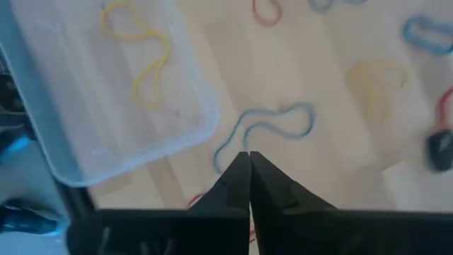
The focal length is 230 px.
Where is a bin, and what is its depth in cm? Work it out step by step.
Position in the image: (113, 92)
Endpoints: (24, 103), (187, 35)
Apparent size = √((187 − 24)² + (103 − 35)²) = 177 px
Real size ≈ 17.9 cm
Depth = focal length × real size / apparent size = 230 × 17.9 / 177 = 23.3 cm
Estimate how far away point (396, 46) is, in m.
0.285
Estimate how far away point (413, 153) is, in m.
0.287
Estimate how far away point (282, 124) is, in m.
0.272
